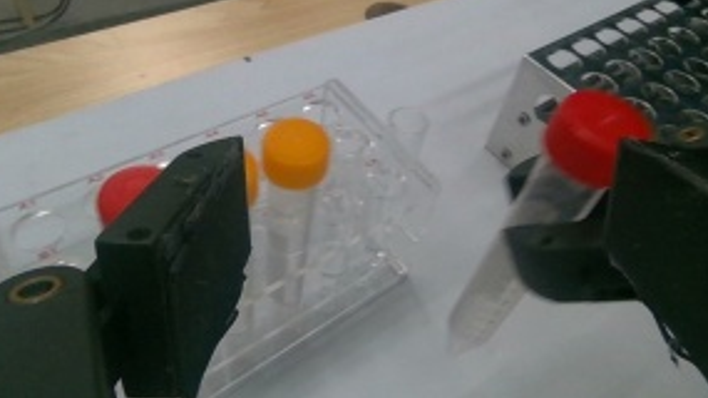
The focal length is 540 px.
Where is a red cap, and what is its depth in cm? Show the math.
Pixel: (597, 120)
Endpoints: (562, 171), (621, 101)
Size in the image = √((621 - 562)² + (171 - 101)²) = 92 px
True size ≈ 2.0 cm
Depth = focal length × true size / size in the image = 540 × 2.0 / 92 = 11.7 cm
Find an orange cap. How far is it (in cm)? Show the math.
Pixel: (296, 138)
Endpoints: (296, 120), (296, 187)
Size in the image = 187 - 120 = 67 px
True size ≈ 2.1 cm
Depth = focal length × true size / size in the image = 540 × 2.1 / 67 = 16.9 cm
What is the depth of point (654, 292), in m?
0.086
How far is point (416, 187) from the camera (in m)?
0.226
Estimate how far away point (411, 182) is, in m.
0.226
